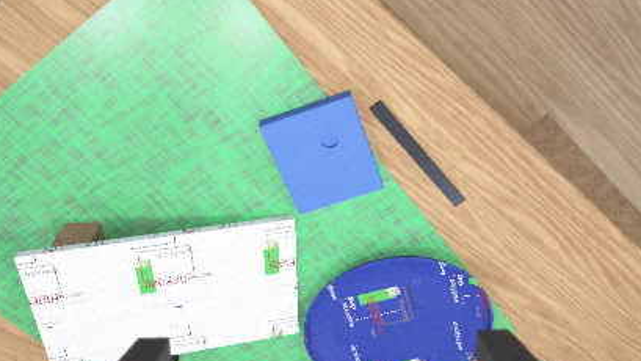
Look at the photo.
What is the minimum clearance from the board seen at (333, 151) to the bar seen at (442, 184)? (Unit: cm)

1.0

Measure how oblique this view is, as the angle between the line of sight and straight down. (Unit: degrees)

33

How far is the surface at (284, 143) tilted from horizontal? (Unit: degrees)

0

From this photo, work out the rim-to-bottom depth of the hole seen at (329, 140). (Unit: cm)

0.3

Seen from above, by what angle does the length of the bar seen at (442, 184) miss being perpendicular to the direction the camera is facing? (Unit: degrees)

50

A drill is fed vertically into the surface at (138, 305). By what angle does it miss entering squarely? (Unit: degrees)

10

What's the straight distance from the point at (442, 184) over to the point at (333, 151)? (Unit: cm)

10.5

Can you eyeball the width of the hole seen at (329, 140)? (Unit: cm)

1.4

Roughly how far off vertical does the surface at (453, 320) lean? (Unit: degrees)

89

